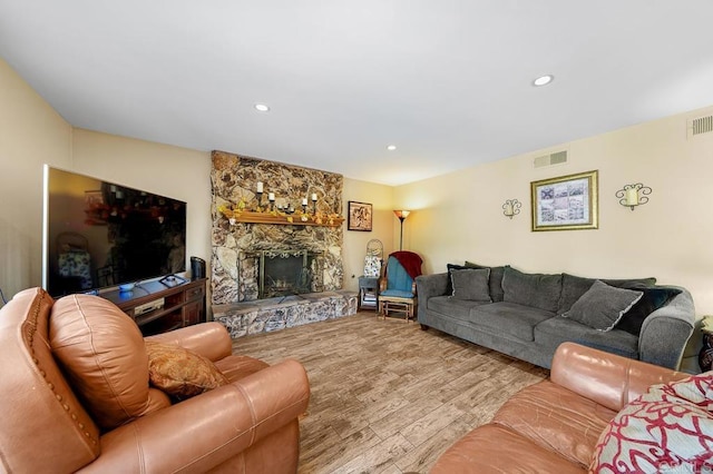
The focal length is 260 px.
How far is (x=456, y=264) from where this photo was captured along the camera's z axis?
13.4ft

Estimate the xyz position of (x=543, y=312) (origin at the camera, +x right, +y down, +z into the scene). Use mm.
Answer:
(1974, 796, 2721)

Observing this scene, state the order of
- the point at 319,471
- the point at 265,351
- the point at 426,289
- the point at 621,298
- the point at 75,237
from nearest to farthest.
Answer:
the point at 319,471
the point at 75,237
the point at 621,298
the point at 265,351
the point at 426,289

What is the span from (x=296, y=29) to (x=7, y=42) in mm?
1745

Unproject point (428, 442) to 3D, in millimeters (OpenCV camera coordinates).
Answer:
(433, 1237, 1548)

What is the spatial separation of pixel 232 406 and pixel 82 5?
205 cm

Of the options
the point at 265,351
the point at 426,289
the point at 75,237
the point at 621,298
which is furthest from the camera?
the point at 426,289

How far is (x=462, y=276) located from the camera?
11.3 feet

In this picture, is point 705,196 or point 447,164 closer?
point 705,196

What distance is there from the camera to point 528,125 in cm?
256

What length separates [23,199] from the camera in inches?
72.9

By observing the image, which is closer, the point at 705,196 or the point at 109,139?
the point at 705,196

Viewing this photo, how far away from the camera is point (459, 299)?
326 cm

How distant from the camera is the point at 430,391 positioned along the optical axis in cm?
207

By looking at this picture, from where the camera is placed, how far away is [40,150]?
209 cm

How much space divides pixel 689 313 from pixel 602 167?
164 centimetres

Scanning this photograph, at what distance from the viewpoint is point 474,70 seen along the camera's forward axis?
5.78ft

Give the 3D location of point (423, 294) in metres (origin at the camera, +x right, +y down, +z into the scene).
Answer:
(0.90, 0.76, 3.42)

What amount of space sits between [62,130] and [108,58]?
1.45 meters

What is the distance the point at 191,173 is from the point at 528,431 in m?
4.01

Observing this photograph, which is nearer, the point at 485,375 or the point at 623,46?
the point at 623,46

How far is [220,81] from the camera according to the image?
192 cm

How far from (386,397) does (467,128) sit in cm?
261
